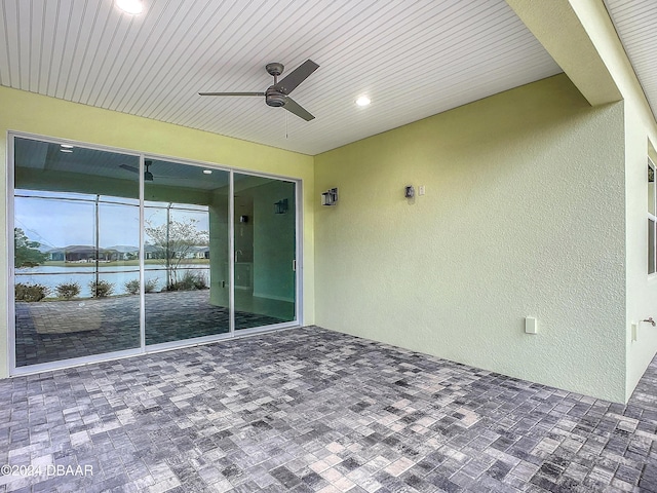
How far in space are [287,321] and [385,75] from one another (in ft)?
13.2

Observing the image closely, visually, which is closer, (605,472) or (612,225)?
(605,472)

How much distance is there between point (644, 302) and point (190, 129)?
5555 mm

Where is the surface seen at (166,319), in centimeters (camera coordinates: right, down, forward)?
(-212, 96, 460)

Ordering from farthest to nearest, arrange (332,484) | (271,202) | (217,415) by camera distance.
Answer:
(271,202) → (217,415) → (332,484)

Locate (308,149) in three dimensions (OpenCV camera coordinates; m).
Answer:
(-0.33, -1.58, 5.72)

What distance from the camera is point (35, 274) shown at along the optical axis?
12.2 feet

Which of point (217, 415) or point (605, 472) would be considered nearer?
point (605, 472)

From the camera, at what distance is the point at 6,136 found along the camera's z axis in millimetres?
3516

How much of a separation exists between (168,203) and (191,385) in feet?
7.92

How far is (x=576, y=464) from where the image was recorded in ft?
6.86

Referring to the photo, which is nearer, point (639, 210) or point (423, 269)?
point (639, 210)

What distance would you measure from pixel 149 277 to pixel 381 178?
333 centimetres

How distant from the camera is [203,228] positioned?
4.91 m

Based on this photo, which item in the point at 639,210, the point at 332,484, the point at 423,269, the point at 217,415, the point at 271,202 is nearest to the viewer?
the point at 332,484

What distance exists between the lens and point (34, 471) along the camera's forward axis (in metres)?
2.05

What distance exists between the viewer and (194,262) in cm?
482

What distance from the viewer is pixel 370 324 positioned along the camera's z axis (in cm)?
506

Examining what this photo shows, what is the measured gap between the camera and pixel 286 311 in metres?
5.87

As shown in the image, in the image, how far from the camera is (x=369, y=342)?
4879mm

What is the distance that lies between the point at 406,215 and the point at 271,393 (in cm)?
270

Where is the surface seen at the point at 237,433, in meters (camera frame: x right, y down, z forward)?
(-0.63, 1.31, 2.45)

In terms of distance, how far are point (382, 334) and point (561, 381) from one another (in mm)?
2167
